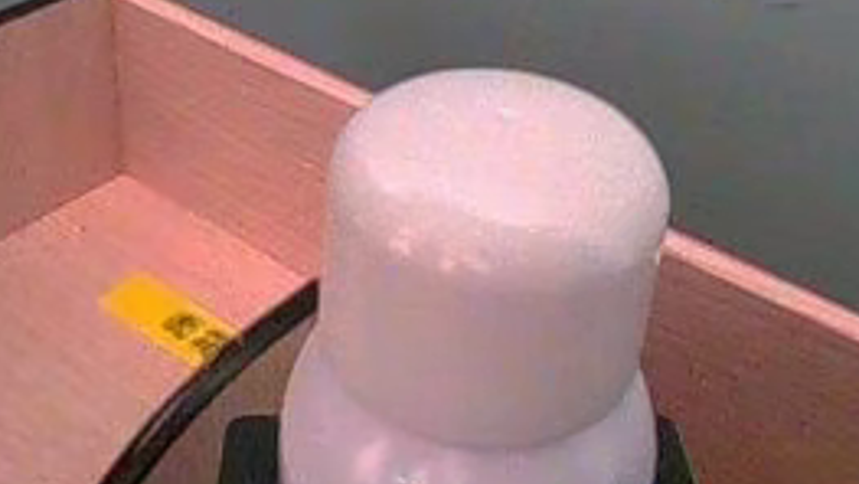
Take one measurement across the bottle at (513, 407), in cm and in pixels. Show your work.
Real size ≈ 3.8 cm
Endpoints: (286, 395), (651, 415)
Size in pixels = √((651 - 286)² + (415 - 395)²) = 366 px
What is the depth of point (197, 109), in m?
0.299
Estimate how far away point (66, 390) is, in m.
0.264
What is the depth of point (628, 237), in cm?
11.4
